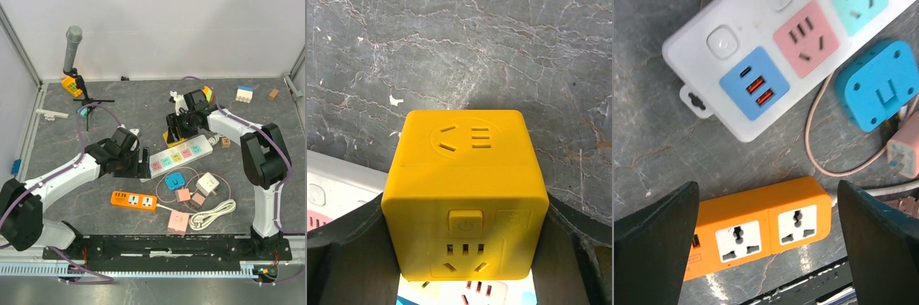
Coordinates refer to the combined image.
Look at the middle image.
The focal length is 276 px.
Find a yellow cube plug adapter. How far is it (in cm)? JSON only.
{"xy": [465, 197], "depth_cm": 9.2}
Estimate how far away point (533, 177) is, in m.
0.099
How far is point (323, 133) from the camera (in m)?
0.215
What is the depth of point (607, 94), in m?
0.142
